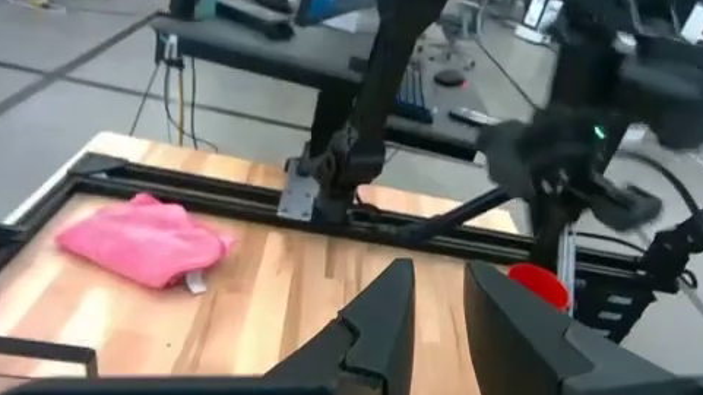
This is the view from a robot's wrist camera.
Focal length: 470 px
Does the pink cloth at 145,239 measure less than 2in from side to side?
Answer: nope
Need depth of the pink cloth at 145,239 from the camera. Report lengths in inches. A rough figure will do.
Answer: 23in
